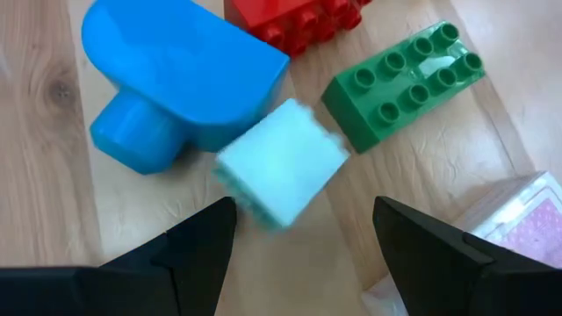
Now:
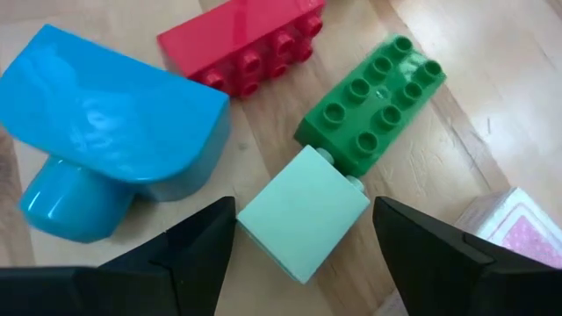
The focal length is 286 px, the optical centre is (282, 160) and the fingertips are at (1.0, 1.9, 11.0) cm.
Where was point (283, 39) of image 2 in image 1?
[339, 2]
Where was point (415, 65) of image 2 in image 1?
[456, 55]
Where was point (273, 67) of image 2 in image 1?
[324, 30]
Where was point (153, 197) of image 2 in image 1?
[205, 144]
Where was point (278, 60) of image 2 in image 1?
[330, 23]
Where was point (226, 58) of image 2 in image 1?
[287, 14]
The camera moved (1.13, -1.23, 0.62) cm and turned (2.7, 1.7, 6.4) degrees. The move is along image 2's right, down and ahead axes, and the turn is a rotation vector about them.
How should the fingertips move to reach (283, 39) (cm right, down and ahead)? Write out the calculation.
Match in image 1: (339, 2)
Lens distortion: small
Corrected for the turn = (339, 2) rotated by (-2.7, -1.7, -6.4) degrees = (312, 15)
Disparity in x = 312 - 283 = 29 px
Pixels from centre = 312 - 282 = 30 px
Depth = (focal length * move right - pixels from centre * move ahead) / disparity = (286 * 1.13 - 30 * 0.62) / 29 = (323.18 - 18.6) / 29 = 304.58 / 29 = 10.5 cm
Right of the camera = (x - centre x) * depth / focal length = (283 - 282) * 10.5 / 286 = 0.0 cm
Down from the camera = (y - centre y) * depth / focal length = (39 - 160) * 10.5 / 286 = -4.4 cm
From the fingertips = (right, down, depth) - fingertips = (0.0, -4.4, 10.5) - (1.0, 1.9, 11.0) = (-1.0, -6.3, -0.5) cm
Between the fingers? no
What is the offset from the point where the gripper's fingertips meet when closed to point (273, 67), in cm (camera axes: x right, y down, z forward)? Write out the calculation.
Match in image 1: (324, 30)
Lens distortion: small
Corrected for the turn = (324, 30) rotated by (-2.7, -1.7, -6.4) degrees = (301, 43)
Disparity in x = 301 - 273 = 28 px
Pixels from centre = 301 - 282 = 19 px
Depth = (focal length * move right - pixels from centre * move ahead) / disparity = (286 * 1.13 - 19 * 0.62) / 28 = (323.18 - 11.78) / 28 = 311.4 / 28 = 11.1 cm
Right of the camera = (x - centre x) * depth / focal length = (273 - 282) * 11.1 / 286 = -0.3 cm
Down from the camera = (y - centre y) * depth / focal length = (67 - 160) * 11.1 / 286 = -3.6 cm
From the fingertips = (right, down, depth) - fingertips = (-0.3, -3.6, 11.1) - (1.0, 1.9, 11.0) = (-1.3, -5.5, 0.1) cm
Between the fingers? no
